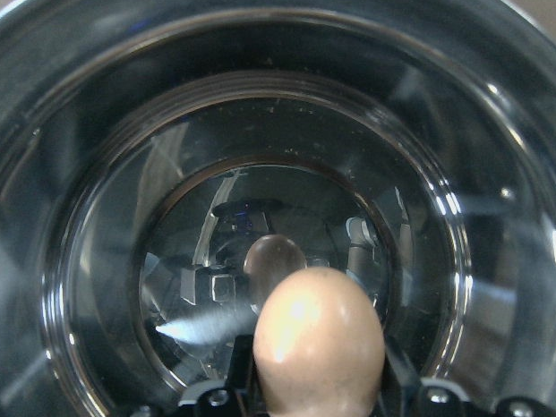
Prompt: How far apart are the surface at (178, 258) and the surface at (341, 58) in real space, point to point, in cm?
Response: Roughly 12.1 cm in a straight line.

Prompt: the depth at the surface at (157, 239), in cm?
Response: About 20.5 cm.

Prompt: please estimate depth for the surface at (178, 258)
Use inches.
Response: 8.1 in from the camera.

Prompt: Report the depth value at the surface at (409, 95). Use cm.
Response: 15.9 cm.

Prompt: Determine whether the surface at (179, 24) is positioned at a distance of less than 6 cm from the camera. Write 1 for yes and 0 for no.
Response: 0

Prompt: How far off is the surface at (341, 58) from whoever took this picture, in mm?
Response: Depth: 152 mm.

